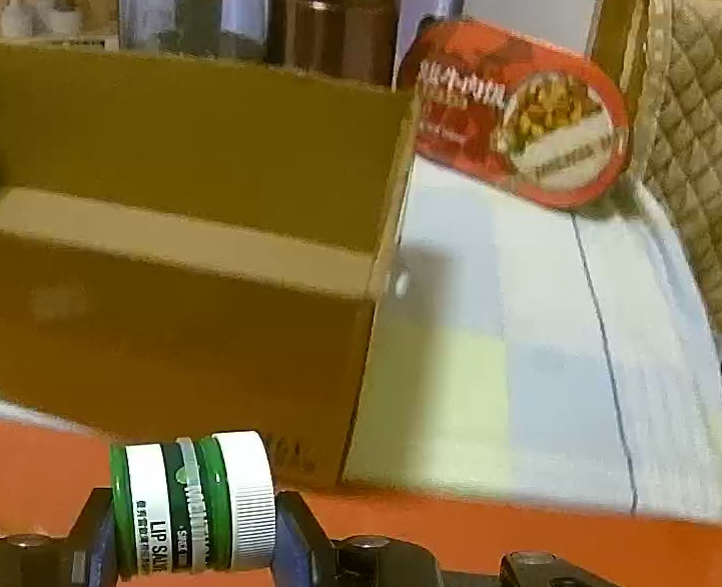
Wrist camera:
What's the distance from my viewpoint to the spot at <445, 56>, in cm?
61.0 centimetres
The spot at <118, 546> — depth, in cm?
11.9 centimetres
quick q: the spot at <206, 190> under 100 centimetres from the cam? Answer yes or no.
yes
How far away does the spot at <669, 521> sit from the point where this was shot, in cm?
38.8 centimetres
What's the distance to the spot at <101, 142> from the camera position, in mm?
506 millimetres
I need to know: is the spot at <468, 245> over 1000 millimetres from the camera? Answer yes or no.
no
